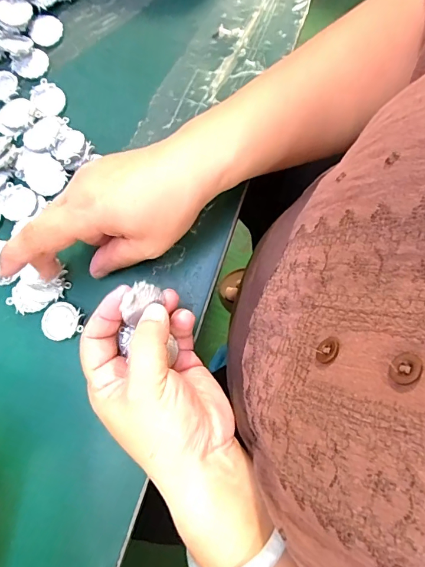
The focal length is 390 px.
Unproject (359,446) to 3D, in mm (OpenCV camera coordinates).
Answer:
(57, 63, 152)

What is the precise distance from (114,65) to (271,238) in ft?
0.642

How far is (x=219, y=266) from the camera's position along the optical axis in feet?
0.973

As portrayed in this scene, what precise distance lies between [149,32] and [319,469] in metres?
0.348

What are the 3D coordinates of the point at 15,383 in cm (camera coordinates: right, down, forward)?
(-14.1, 7.2, 28.3)

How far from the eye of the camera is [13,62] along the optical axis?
1.059 ft

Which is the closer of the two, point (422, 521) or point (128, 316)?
point (422, 521)

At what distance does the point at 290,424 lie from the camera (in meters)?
0.185

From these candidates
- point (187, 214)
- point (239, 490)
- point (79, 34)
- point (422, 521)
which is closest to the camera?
point (422, 521)

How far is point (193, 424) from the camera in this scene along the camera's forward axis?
0.211 meters

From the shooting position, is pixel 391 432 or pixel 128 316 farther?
pixel 128 316

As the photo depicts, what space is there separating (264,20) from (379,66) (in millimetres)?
130

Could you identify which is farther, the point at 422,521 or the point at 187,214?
the point at 187,214

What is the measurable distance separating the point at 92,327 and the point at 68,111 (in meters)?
0.187

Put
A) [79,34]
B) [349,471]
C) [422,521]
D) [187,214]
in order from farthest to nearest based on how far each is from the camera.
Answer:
[79,34] → [187,214] → [349,471] → [422,521]

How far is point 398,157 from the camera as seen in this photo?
0.177m

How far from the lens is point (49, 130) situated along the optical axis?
310 millimetres

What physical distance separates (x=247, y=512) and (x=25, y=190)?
26.8 centimetres

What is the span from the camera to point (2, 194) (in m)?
0.301

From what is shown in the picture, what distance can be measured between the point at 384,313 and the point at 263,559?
0.469ft

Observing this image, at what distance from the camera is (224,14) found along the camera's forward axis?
33.4 cm

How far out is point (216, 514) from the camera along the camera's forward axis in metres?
0.211

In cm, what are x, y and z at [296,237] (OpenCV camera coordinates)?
(4.9, -2.7, 23.2)
